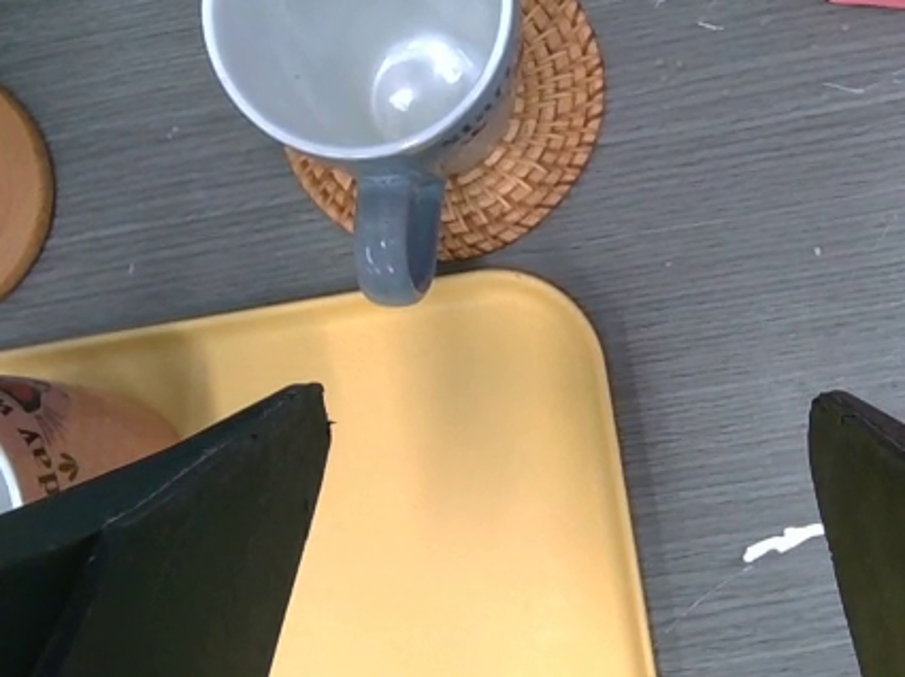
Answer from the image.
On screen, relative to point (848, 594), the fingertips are higher.
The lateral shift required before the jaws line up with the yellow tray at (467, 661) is 3.3 cm to the left.
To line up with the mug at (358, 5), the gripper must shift left.
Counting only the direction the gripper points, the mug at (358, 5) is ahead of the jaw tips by 13.4 cm.
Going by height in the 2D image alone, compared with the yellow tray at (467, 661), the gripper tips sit higher.
